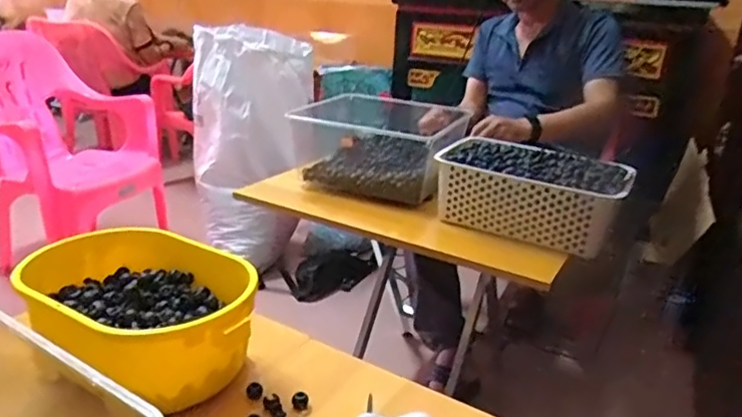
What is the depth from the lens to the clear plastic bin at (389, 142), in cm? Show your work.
Edge pixels: (287, 113), (460, 139)
Physical size across the line of sight: about 34.7 cm
Size in the image = sqrt((460 - 287)^2 + (139 - 113)^2) = 175 px
Focal length: about 580 px
Distance = focal length * physical size / size in the image = 580 * 34.7 / 175 = 115.0 cm
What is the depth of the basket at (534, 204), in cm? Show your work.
Edge pixels: (434, 157), (621, 204)
Physical size across the line of sight: about 33.5 cm
Size in the image = sqrt((621 - 434)^2 + (204 - 157)^2) = 193 px
Distance = focal length * physical size / size in the image = 580 * 33.5 / 193 = 100.7 cm
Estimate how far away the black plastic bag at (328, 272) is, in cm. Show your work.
Edge pixels: (288, 287), (374, 258)
Physical size across the line of sight: about 27.6 cm
Size in the image = sqrt((374 - 288)^2 + (287 - 258)^2) = 91 px
Distance = focal length * physical size / size in the image = 580 * 27.6 / 91 = 175.9 cm
